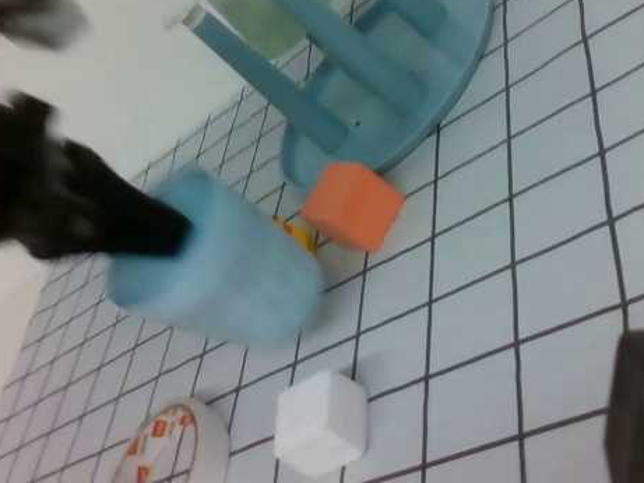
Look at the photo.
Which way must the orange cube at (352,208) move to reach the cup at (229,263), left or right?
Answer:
Left.
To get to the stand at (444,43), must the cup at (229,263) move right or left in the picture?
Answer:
Right.
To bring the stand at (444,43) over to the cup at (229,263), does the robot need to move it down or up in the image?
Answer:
Down.
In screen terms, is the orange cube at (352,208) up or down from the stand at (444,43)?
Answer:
Down.
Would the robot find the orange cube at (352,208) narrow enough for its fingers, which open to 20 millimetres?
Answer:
No.
